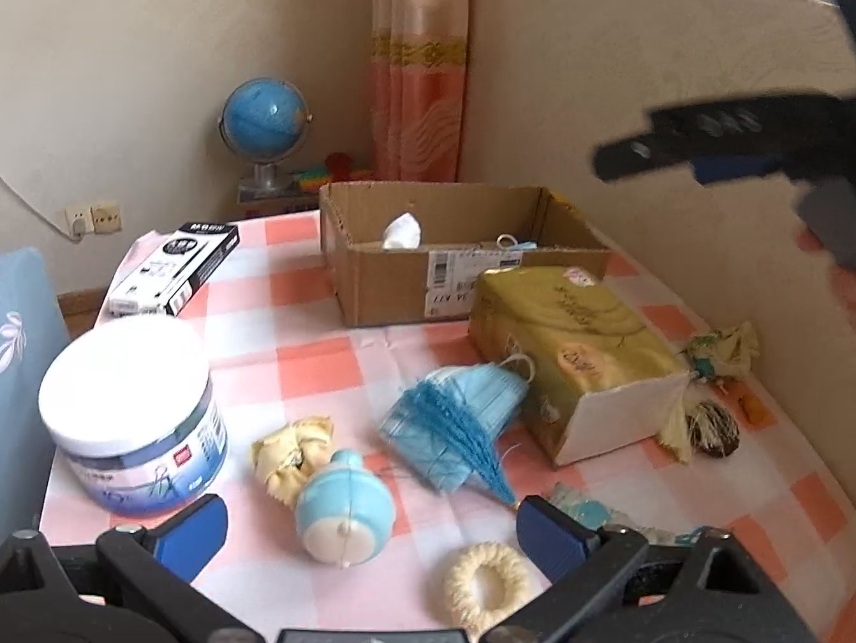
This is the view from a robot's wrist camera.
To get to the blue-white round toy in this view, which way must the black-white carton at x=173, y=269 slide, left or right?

right

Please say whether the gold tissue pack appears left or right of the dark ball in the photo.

left

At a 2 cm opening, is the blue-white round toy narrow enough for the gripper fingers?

no

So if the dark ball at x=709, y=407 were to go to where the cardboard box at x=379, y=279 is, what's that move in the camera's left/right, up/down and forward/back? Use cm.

left: 24.0 cm, then up: 9.0 cm, then forward: 4.8 cm

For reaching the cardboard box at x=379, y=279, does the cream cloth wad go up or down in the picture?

up

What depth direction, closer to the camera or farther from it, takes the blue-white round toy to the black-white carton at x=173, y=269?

farther

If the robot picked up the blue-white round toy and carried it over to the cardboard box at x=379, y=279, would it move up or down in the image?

up

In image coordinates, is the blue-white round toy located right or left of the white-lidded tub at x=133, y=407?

right

